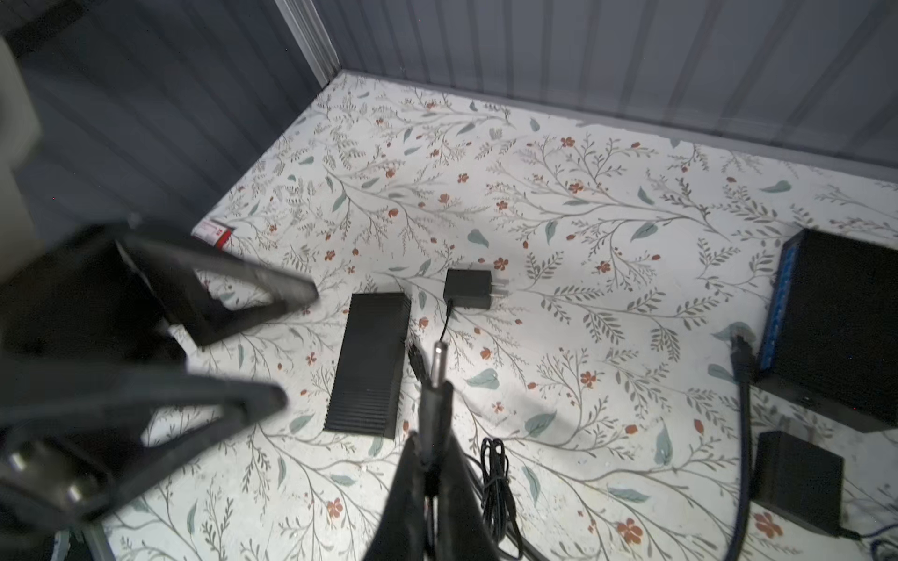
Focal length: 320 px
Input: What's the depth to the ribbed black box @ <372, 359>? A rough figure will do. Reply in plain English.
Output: From the viewpoint of this photo, the ribbed black box @ <372, 359> is 33 centimeters away.
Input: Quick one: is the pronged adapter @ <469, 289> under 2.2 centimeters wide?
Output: no
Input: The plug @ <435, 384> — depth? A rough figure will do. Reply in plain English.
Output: The distance from the camera to the plug @ <435, 384> is 8 centimeters.
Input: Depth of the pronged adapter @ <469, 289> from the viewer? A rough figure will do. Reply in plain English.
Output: From the lens, the pronged adapter @ <469, 289> is about 34 centimeters away.
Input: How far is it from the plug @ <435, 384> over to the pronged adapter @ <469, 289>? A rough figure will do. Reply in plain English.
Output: From the plug @ <435, 384> to the pronged adapter @ <469, 289> it is 27 centimeters.
